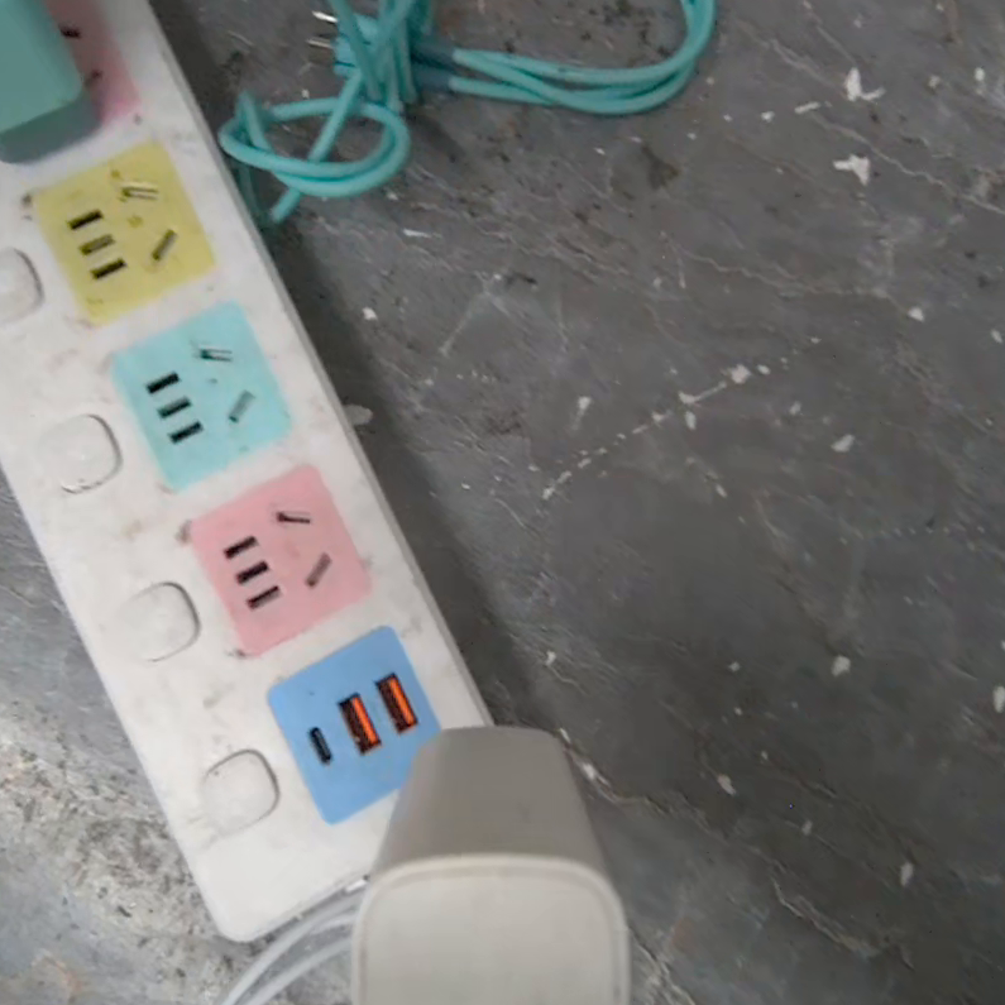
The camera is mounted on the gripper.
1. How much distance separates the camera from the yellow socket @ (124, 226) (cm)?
20.7 centimetres
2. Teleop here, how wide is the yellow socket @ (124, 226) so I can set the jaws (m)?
0.034 metres
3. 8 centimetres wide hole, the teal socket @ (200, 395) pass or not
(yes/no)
Yes
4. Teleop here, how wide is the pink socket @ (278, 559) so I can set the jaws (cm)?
3.3 centimetres
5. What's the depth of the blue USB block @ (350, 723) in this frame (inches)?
8.0 inches
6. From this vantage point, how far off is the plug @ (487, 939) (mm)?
78 millimetres
